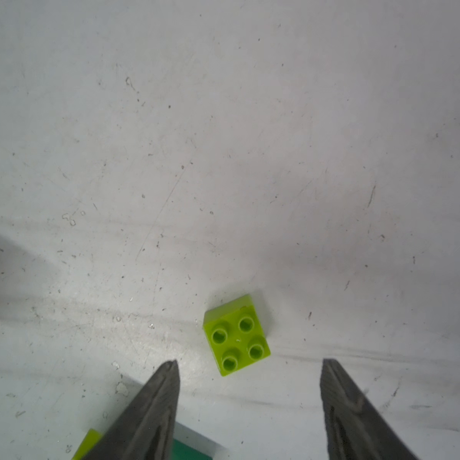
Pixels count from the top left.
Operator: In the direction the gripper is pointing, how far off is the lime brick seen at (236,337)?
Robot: ~0.044 m.
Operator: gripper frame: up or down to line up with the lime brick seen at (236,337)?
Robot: Down.
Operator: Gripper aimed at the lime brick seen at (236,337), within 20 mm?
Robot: Nope.
